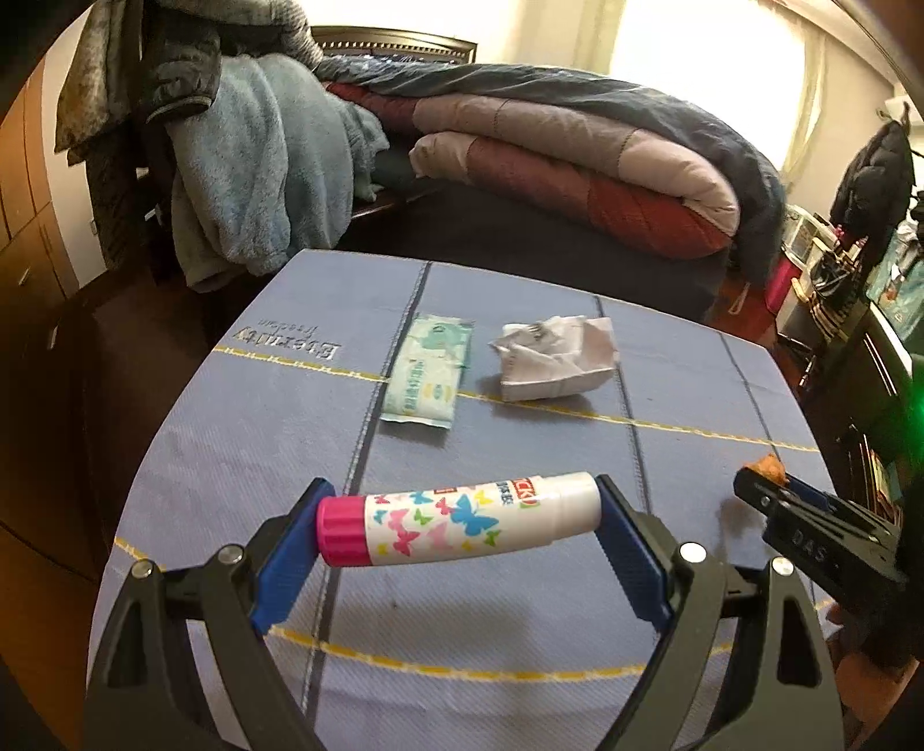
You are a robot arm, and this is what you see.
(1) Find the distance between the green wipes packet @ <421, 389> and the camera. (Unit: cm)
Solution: about 20.4 cm
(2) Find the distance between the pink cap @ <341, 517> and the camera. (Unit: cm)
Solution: about 9.3 cm
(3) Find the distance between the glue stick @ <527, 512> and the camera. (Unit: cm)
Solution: about 9.7 cm
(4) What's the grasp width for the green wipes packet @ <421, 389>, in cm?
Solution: about 4.1 cm
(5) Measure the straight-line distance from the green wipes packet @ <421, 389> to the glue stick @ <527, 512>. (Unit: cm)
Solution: about 12.0 cm
